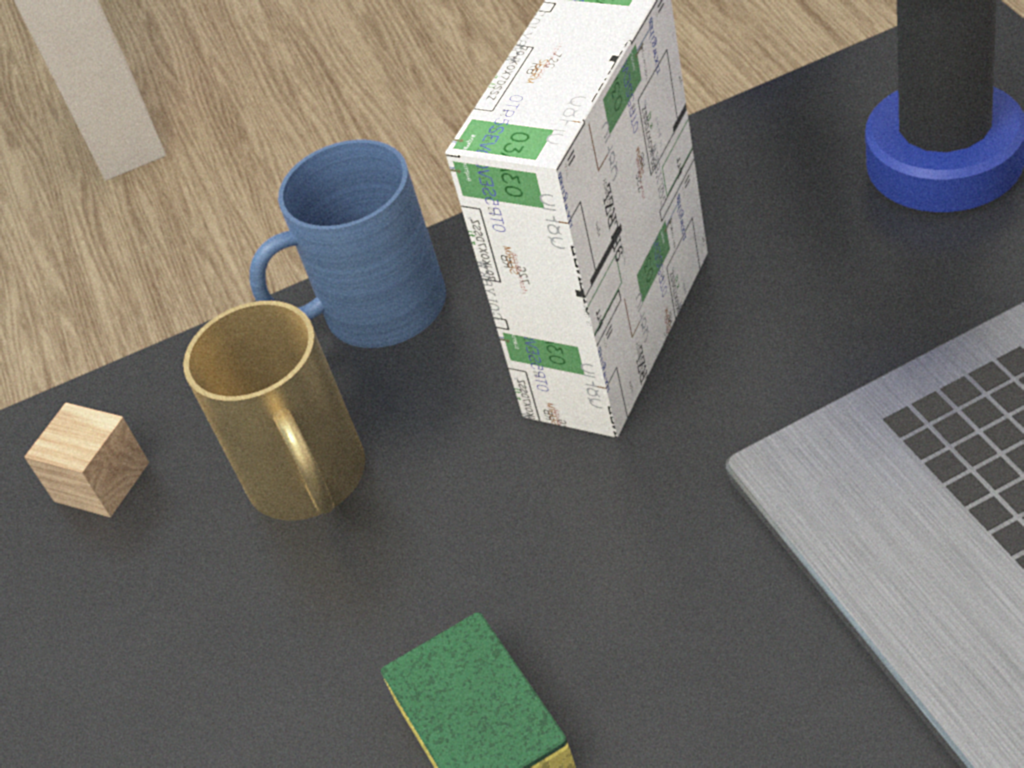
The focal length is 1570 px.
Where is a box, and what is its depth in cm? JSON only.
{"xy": [583, 205], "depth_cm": 80.6}
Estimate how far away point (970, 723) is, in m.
0.743
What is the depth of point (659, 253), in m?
0.922
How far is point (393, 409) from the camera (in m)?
0.967
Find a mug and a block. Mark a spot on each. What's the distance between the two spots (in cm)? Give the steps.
Mug: at (364, 258), depth ~ 95.0 cm
Block: at (87, 459), depth ~ 92.8 cm
Offset in the image plane ~ 20.1 cm
Depth offset = 95.0 - 92.8 = 2.2 cm
Distance = sqrt(offset in the image plane**2 + depth offset**2) = sqrt(20.1**2 + 2.2**2) = 20.2 cm
